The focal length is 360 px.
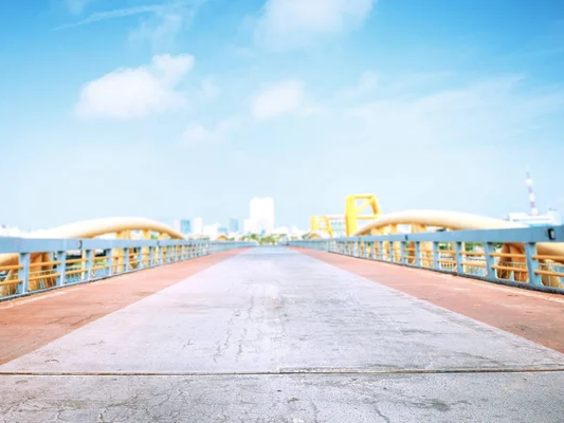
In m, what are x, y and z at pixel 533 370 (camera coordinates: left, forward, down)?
(-2.01, 2.87, 1.27)

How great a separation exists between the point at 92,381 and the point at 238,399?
1.21 metres

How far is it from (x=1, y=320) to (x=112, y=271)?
6.93 meters

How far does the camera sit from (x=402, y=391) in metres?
2.49

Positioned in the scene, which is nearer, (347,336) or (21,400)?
(21,400)

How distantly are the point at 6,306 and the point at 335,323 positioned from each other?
5.54 meters

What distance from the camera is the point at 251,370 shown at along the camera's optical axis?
2935 mm

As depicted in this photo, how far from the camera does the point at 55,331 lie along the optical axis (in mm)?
4360

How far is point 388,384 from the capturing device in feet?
8.58

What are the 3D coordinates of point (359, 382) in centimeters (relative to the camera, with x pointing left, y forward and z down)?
(-57, 266, 126)

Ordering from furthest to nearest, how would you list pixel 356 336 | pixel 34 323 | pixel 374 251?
pixel 374 251, pixel 34 323, pixel 356 336

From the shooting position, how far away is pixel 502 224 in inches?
784

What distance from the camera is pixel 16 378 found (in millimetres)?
2845

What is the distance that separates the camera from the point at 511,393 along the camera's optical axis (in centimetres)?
245

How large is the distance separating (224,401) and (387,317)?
10.3 feet

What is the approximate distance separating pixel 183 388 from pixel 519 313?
474 centimetres

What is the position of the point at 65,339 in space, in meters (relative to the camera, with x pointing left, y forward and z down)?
(2.34, 3.95, 1.39)

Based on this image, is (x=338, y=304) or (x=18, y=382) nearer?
(x=18, y=382)

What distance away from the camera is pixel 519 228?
7398 mm

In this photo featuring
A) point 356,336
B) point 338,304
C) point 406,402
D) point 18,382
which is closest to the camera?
point 406,402

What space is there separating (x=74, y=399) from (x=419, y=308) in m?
4.74

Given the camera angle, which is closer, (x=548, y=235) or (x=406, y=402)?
(x=406, y=402)

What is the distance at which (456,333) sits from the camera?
404 cm
